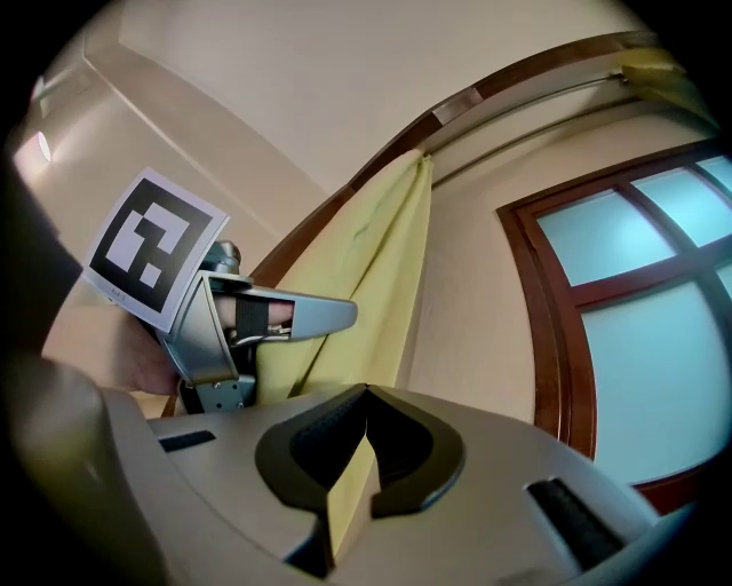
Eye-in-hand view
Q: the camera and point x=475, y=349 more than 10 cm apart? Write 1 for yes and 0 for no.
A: 1
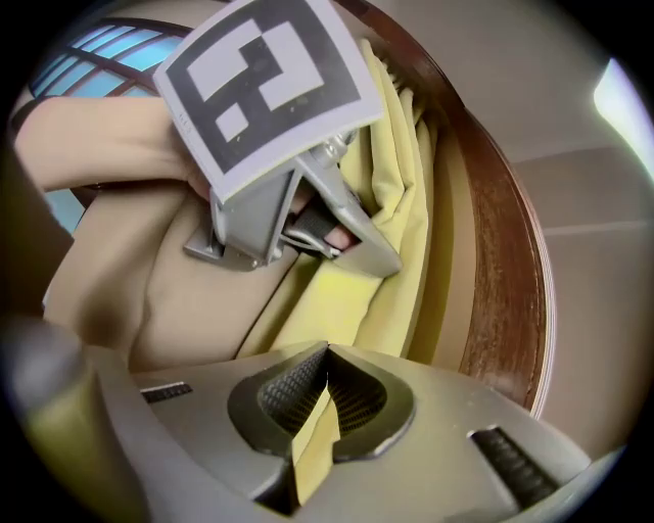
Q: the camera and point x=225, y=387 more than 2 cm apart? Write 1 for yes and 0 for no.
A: 1
